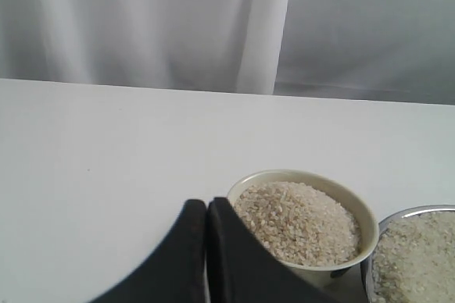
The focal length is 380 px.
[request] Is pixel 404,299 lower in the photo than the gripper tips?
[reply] yes
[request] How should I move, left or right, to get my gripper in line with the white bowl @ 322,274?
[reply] right
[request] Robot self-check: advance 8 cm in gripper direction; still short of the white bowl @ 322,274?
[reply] yes
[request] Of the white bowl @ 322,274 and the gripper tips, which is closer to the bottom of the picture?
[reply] the white bowl @ 322,274
